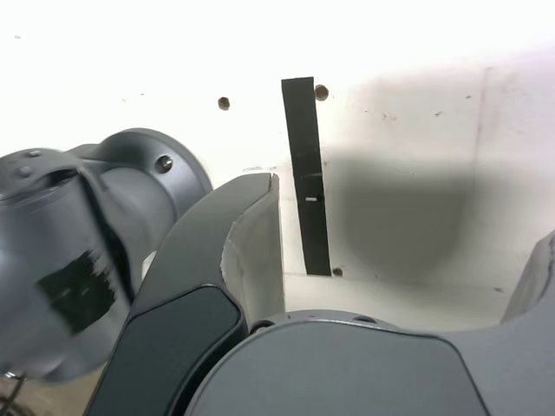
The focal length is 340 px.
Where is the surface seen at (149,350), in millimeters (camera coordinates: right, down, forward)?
(-23, 27, 63)

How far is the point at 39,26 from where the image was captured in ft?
0.754

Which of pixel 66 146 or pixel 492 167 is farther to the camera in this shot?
pixel 66 146

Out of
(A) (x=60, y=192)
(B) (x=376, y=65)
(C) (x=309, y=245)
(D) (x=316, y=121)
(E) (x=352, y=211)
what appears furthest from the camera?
(C) (x=309, y=245)

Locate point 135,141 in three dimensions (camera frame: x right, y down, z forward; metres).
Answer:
(-0.098, -0.047, 0.238)

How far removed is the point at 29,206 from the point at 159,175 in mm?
95

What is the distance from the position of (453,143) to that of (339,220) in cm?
8.7

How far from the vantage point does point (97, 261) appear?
0.593 ft

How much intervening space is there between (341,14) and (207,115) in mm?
103

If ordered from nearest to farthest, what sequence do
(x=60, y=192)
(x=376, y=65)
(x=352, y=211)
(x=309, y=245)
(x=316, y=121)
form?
(x=60, y=192)
(x=376, y=65)
(x=316, y=121)
(x=352, y=211)
(x=309, y=245)

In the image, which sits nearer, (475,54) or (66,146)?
(475,54)

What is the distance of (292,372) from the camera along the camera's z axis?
53 millimetres

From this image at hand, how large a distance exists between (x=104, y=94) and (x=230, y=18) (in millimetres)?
111

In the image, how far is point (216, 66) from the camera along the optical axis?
21.2cm

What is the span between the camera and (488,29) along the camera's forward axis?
16.7cm

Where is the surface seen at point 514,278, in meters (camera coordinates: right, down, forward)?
(0.162, 0.047, 0.227)

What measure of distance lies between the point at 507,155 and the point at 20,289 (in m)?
0.259

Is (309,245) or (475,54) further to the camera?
(309,245)

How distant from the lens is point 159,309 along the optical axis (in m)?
0.070

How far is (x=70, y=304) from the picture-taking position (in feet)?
0.552

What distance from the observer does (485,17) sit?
0.541 ft

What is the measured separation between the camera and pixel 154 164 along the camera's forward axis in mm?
237

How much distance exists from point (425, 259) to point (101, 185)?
0.706ft
